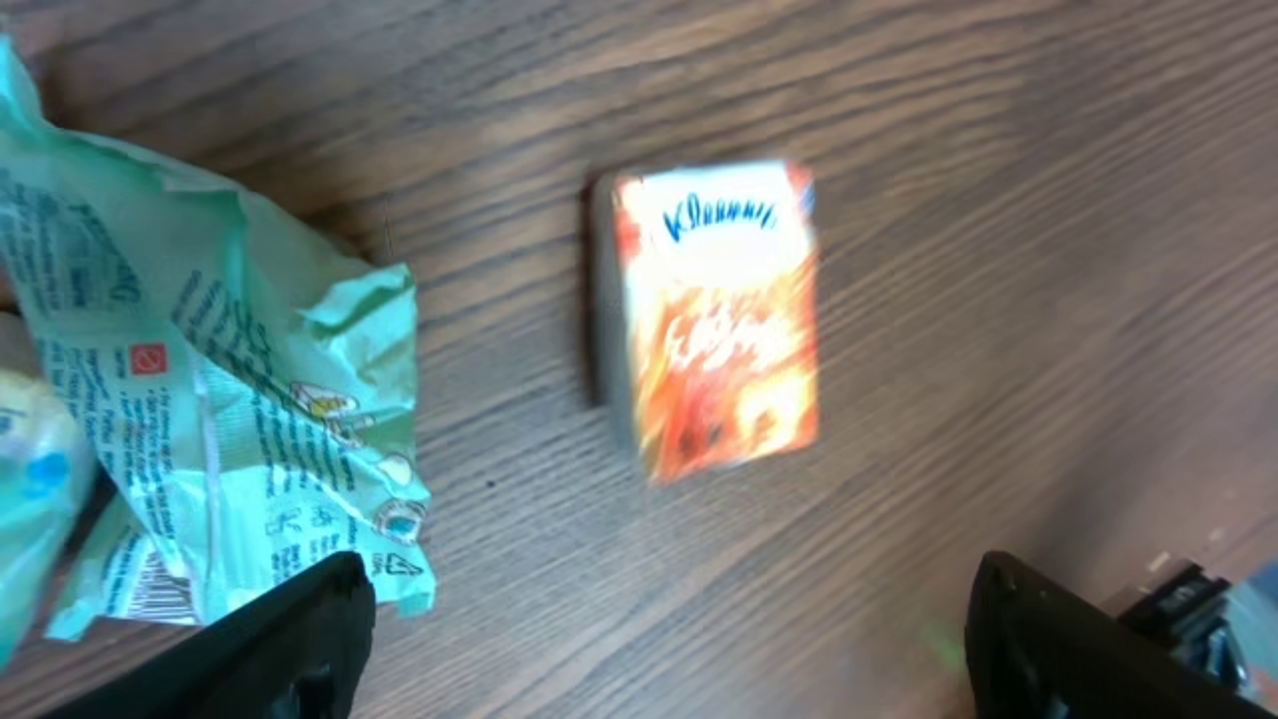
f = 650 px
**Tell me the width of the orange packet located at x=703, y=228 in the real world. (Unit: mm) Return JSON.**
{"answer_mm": 58}

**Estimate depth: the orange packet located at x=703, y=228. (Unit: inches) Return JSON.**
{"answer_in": 6.0}

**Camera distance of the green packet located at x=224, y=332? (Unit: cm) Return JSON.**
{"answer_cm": 10.6}

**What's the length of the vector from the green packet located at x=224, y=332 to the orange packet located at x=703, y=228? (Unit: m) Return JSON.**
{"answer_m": 0.100}

